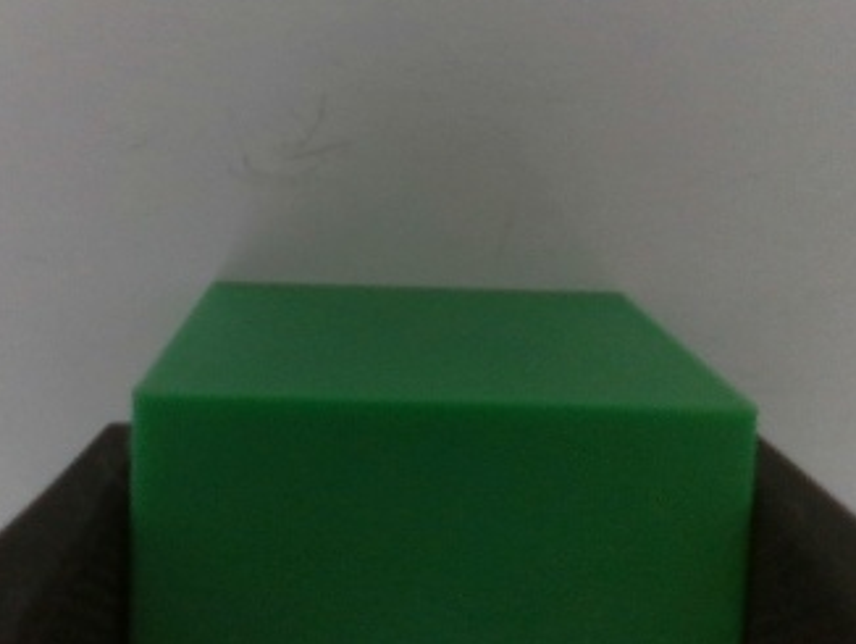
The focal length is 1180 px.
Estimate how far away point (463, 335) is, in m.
0.12
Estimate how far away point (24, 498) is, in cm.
14.3
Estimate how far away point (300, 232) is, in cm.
14.1
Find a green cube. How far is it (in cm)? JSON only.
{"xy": [442, 492], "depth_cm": 9.6}
